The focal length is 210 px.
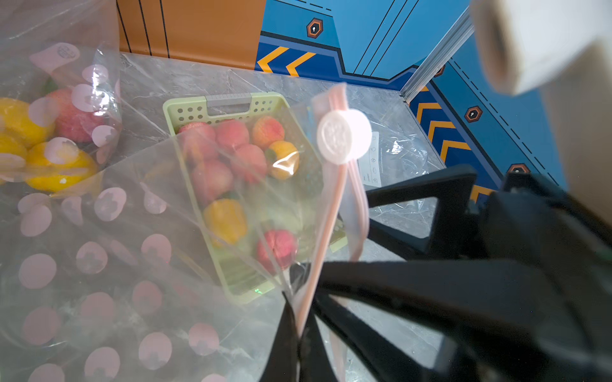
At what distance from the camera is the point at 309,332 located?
0.073 meters

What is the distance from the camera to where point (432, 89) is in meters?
0.762

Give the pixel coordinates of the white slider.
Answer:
(342, 135)

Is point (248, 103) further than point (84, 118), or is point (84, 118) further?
point (248, 103)

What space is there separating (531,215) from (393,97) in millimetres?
775

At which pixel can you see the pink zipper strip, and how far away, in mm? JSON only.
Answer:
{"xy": [326, 224], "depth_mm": 71}

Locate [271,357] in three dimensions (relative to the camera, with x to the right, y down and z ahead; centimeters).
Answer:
(-0.8, 4.8, 6.4)

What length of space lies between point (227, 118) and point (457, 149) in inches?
28.43

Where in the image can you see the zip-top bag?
(149, 265)

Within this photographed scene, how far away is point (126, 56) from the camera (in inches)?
17.24

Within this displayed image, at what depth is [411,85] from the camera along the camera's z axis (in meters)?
0.799

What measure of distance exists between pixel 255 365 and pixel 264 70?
2.026ft

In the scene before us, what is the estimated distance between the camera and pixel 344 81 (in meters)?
0.716

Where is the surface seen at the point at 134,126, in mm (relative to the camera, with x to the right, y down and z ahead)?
(-289, -99, 375)

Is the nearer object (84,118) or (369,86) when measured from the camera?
(84,118)

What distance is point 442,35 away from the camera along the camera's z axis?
2.210ft

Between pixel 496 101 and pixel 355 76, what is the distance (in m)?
0.405

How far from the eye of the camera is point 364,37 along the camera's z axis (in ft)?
1.987

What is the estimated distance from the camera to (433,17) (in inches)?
24.09

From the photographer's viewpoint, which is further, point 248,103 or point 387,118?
point 387,118
